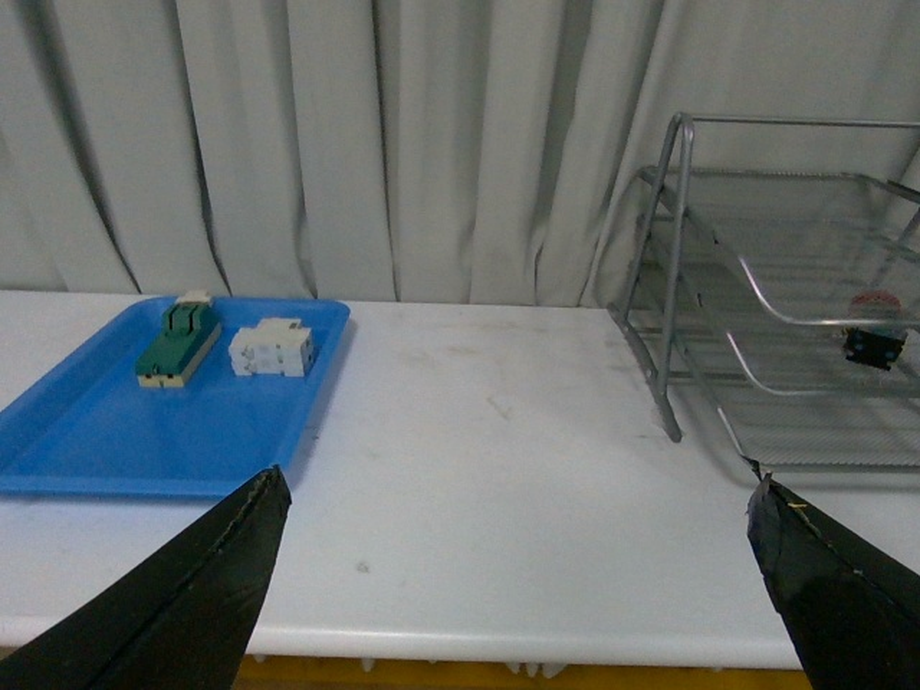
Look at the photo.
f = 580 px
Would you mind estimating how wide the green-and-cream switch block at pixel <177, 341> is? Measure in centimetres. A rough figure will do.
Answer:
6 centimetres
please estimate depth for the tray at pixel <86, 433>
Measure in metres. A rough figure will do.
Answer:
0.52 metres
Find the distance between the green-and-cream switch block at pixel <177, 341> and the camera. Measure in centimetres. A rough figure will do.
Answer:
61 centimetres
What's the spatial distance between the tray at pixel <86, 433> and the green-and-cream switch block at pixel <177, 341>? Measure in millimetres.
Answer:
131 millimetres
